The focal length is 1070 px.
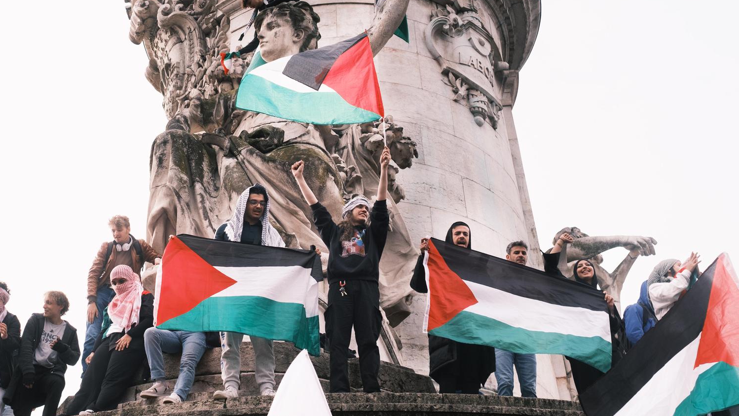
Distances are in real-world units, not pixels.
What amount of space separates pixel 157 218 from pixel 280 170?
1.42m

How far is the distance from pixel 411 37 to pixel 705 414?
7735mm

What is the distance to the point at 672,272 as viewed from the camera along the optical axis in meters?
9.94

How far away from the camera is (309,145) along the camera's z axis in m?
11.7

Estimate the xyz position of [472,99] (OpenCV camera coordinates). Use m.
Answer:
(1.39, -1.47, 14.55)

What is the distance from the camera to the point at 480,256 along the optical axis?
898cm

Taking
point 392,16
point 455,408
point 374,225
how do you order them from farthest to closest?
point 392,16 → point 374,225 → point 455,408

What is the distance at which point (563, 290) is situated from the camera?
9.10m

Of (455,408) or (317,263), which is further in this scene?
(317,263)

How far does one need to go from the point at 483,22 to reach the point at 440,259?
755cm

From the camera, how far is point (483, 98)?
48.1 ft

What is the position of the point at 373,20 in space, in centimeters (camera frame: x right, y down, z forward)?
(5, -225, 1284)

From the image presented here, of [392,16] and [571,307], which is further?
[392,16]

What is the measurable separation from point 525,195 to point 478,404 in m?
8.56

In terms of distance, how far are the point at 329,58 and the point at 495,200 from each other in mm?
3715

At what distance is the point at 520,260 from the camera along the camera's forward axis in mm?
9591

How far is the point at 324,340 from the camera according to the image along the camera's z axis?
9293 mm

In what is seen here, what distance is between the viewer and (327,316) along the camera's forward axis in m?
8.44

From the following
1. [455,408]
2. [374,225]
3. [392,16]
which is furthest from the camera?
[392,16]

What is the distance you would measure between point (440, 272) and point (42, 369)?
354 cm

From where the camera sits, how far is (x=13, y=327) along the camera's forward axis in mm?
9289

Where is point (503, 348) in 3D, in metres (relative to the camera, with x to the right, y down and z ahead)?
(1.08, 1.13, 8.65)

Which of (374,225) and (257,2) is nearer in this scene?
(374,225)
